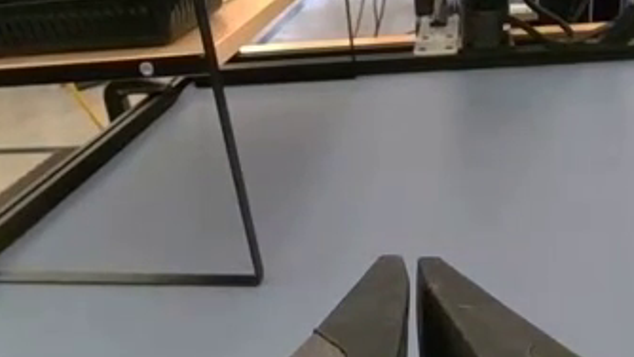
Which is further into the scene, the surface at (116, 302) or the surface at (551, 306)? surface at (116, 302)
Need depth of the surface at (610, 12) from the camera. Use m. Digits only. 1.071
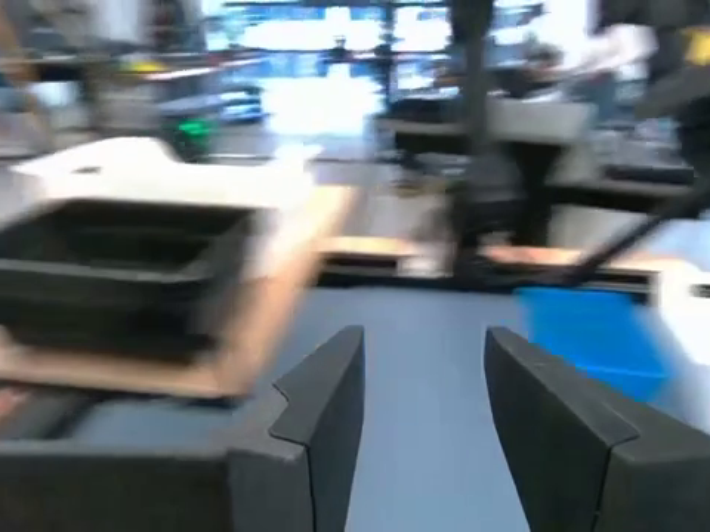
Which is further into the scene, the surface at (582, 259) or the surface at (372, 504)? surface at (582, 259)
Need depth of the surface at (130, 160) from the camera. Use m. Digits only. 0.345
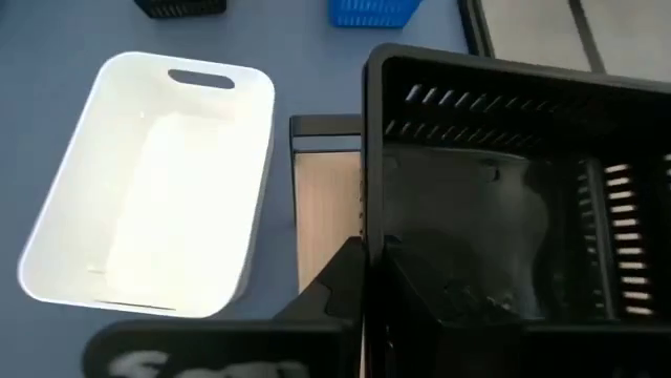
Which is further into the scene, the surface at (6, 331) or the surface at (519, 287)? surface at (6, 331)
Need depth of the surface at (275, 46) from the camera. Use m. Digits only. 0.399
